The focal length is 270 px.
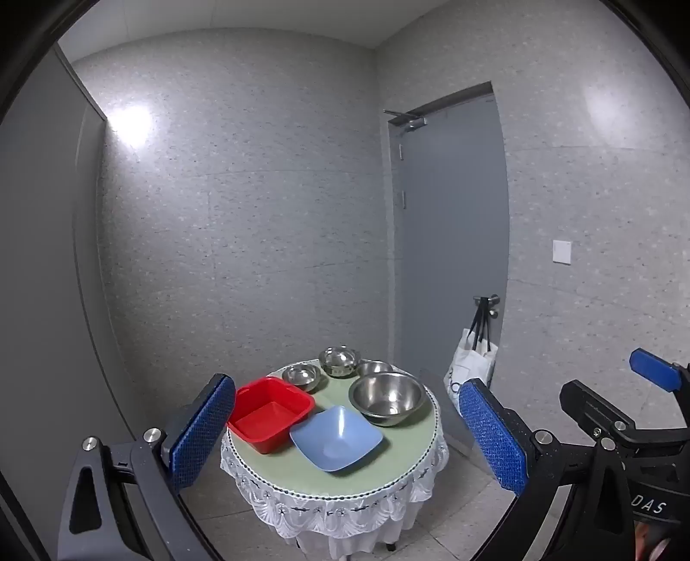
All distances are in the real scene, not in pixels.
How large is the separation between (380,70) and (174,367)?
2727 mm

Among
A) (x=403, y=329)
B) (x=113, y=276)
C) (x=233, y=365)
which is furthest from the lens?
(x=403, y=329)

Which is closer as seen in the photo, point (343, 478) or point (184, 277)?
point (343, 478)

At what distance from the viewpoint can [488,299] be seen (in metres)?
1.386

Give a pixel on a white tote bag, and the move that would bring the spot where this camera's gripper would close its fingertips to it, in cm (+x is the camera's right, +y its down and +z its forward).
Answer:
(470,367), offset (74.6, 36.2, 134.1)

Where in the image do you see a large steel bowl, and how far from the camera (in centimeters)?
(386, 397), 86.4 centimeters

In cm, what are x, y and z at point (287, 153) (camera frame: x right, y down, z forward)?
(-37.9, -95.9, 156.0)

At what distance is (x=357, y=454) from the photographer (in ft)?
2.083

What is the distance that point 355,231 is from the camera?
1942mm

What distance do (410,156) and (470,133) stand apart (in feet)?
1.834

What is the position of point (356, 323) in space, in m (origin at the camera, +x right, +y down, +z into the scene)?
(0.082, 0.179, 2.123)

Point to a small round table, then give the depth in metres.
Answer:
(406, 458), 0.630 metres

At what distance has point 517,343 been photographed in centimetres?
122.0

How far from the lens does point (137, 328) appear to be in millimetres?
1325

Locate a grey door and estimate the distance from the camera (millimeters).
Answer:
(449,242), 1614 millimeters

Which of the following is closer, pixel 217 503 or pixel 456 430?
pixel 217 503

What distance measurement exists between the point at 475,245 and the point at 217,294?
1582 mm

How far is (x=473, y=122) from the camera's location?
120.8 centimetres

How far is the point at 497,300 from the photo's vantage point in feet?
4.397

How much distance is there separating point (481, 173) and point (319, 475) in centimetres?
158.6

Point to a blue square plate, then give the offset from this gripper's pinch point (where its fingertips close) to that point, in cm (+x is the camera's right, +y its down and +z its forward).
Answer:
[337, 438], offset (-2.5, 35.6, 57.3)

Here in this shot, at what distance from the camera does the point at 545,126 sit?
31.56 inches

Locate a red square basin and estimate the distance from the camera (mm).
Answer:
[272, 412], 819 mm
